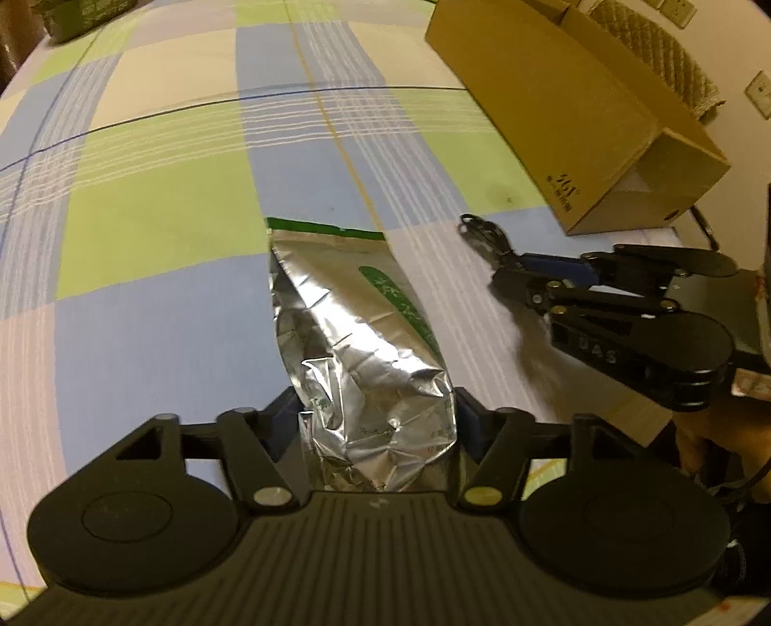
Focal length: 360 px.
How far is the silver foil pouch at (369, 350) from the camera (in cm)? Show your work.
Actual size ~ 5.8 cm
Endpoints: (287, 369), (433, 337)
Apparent size = sqrt((433 - 287)**2 + (369 - 337)**2) = 149 px
Depth = focal length * actual size / apparent size = 360 * 5.8 / 149 = 14.0 cm
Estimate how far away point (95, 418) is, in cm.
14.1
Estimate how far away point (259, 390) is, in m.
0.171
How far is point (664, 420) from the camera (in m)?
0.219
